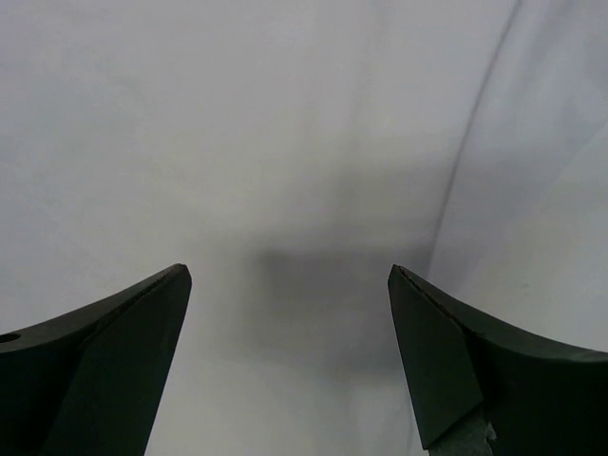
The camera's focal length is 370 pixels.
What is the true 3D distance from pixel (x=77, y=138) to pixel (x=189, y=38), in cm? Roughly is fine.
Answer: 9 centimeters.
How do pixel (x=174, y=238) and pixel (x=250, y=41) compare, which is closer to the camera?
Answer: Pixel (x=250, y=41).
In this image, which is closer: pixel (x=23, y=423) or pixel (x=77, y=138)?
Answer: Pixel (x=23, y=423).
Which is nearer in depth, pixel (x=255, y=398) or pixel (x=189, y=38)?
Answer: Pixel (x=189, y=38).
